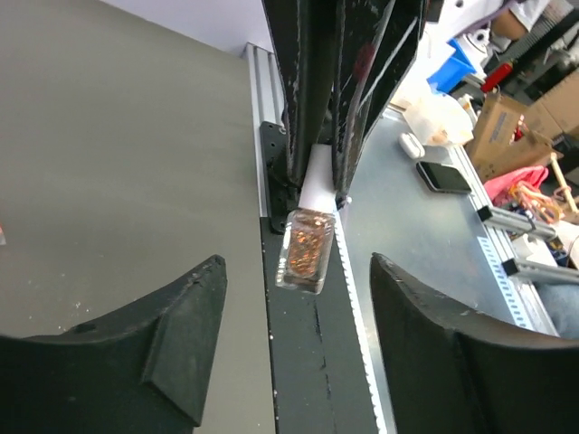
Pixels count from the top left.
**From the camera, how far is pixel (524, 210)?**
Pixel (524, 210) sits about 2122 mm away.

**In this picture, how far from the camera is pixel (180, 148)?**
Close to 446 mm.

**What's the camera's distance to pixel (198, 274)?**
Depth: 121 mm.

